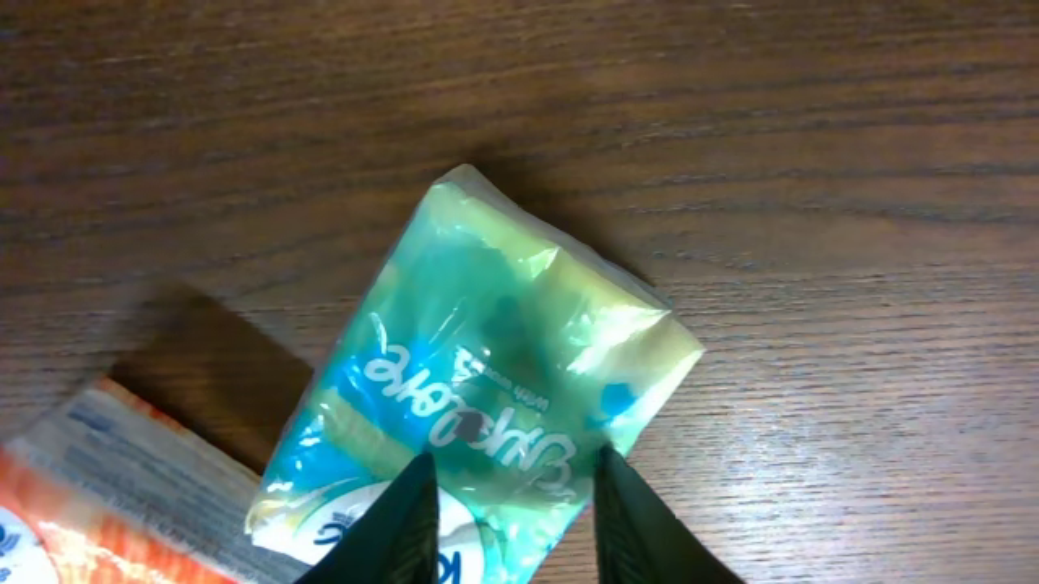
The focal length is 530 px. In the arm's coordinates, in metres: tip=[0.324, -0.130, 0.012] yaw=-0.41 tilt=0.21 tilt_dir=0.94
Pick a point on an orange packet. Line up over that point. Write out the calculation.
Orange packet: at (124, 485)
Spot straight below the gripper: (515, 479)
Gap right in the picture ≈ -0.068 m
Gap up in the picture ≈ 0.001 m
Picture right, in the arm's axes = (cos(yaw), sin(yaw)) = (cos(-0.41), sin(-0.41)) = (0.917, -0.399)
Picture up, in the arm's axes = (-sin(yaw), cos(yaw)) = (0.399, 0.917)
Move = gap right × picture right + gap up × picture up = -0.068 × (0.917, -0.399) + 0.001 × (0.399, 0.917) = (-0.062, 0.028) m
New position = tip + move = (0.324, -0.130) + (-0.062, 0.028) = (0.262, -0.102) m
Length of the move = √((-0.062)² + 0.028²) = 0.068 m
Already lined up (within 0.02 m)? 0.068 ≥ 0.02, so no
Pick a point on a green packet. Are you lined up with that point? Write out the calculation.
Green packet: at (486, 357)
Spot straight below the gripper: (515, 479)
Gap right in the picture ≈ -0.005 m
Gap up in the picture ≈ 0.026 m
Picture right, in the arm's axes = (cos(yaw), sin(yaw)) = (cos(-0.41), sin(-0.41)) = (0.917, -0.399)
Picture up, in the arm's axes = (-sin(yaw), cos(yaw)) = (0.399, 0.917)
Move = gap right × picture right + gap up × picture up = -0.005 × (0.917, -0.399) + 0.026 × (0.399, 0.917) = (0.006, 0.026) m
New position = tip + move = (0.324, -0.130) + (0.006, 0.026) = (0.330, -0.104) m
Length of the move = √(0.006² + 0.026²) = 0.027 m
Lined up (within 0.02 m)? 0.027 ≥ 0.02, so no
